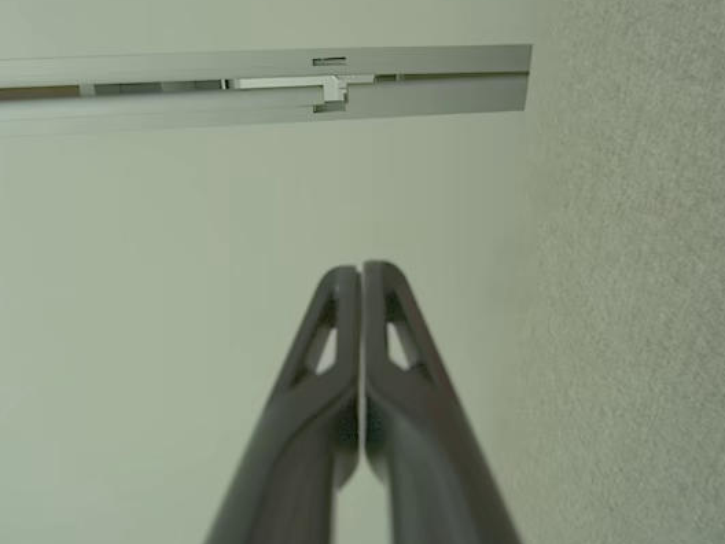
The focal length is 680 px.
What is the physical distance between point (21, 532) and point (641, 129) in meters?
1.188

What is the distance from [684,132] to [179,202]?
653mm

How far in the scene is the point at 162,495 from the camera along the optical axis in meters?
1.102

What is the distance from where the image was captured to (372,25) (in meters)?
0.695

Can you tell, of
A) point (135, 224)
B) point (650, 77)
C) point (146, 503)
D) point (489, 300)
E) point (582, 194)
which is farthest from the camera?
point (146, 503)

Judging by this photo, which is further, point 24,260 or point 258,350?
point 258,350

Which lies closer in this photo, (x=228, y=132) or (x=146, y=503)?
(x=228, y=132)

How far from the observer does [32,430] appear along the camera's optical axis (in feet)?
3.238

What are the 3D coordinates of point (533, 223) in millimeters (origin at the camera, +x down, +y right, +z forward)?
(-29, 100, 405)

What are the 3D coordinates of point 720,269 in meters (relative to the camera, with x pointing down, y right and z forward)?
(-0.001, 0.113, 0.219)

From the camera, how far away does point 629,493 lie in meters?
0.293

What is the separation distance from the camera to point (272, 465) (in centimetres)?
7.0

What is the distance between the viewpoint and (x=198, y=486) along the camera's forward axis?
3.603 feet

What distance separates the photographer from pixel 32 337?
89.1cm

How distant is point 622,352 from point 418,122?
1.688ft

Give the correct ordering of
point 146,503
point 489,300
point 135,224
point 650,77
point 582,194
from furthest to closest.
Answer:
point 146,503, point 489,300, point 135,224, point 582,194, point 650,77

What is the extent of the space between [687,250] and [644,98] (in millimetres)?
63

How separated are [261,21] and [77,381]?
1.861ft

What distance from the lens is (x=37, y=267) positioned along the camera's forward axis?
827 mm

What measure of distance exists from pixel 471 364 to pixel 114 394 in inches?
20.00

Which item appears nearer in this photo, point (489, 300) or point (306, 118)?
point (306, 118)

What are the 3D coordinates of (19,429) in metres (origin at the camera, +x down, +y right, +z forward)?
(0.229, -0.500, 0.984)

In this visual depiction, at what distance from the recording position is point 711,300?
225 mm
